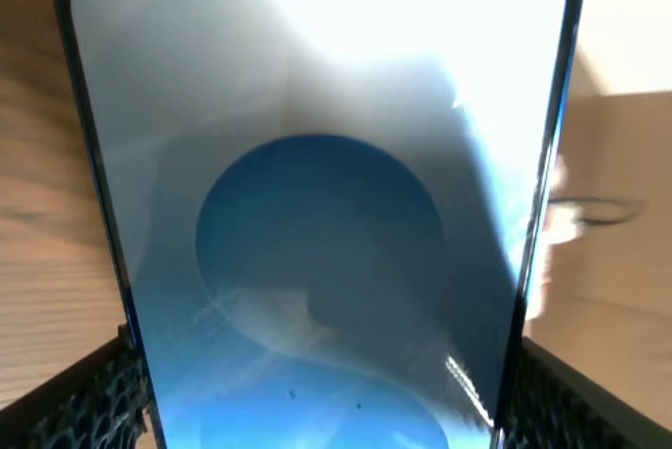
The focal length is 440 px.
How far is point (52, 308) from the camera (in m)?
0.169
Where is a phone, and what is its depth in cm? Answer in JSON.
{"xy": [321, 98], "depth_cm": 7.1}
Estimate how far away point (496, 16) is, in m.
0.066
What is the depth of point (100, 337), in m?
0.184
